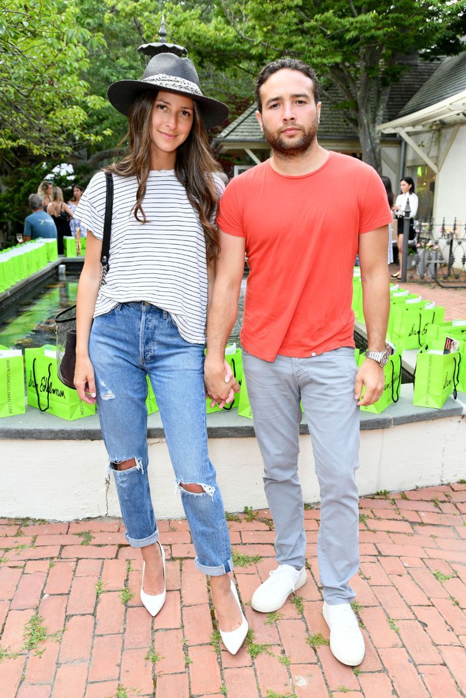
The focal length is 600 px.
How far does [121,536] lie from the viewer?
3006 millimetres

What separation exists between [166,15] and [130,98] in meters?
15.0

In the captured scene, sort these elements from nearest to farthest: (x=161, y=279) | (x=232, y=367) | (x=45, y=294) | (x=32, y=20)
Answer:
1. (x=161, y=279)
2. (x=232, y=367)
3. (x=32, y=20)
4. (x=45, y=294)

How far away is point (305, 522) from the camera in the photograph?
3.13 meters

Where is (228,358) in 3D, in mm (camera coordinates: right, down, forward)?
(-28, 51, 3359)

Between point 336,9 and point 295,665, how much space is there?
44.3 ft

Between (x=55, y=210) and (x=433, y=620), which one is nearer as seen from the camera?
(x=433, y=620)

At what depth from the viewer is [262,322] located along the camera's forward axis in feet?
7.58

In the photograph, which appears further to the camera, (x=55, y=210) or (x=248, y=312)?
(x=55, y=210)

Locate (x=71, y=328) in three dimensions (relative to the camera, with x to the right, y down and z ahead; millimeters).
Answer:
(-657, -84, 2441)

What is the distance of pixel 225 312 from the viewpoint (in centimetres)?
226

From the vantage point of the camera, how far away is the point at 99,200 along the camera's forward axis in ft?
7.13

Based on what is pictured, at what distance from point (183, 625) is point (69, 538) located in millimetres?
849

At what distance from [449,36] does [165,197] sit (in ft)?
49.5

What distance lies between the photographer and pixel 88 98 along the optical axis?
11.0m

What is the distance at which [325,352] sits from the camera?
2246 millimetres

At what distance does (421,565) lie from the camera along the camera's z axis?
9.15ft

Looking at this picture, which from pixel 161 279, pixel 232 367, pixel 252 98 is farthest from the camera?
pixel 252 98

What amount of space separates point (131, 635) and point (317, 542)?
2.68ft

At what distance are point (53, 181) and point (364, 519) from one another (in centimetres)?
1897

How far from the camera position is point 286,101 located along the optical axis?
216 cm

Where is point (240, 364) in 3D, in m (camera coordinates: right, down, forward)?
(0.05, 0.09, 3.44)

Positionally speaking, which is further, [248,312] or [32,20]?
[32,20]
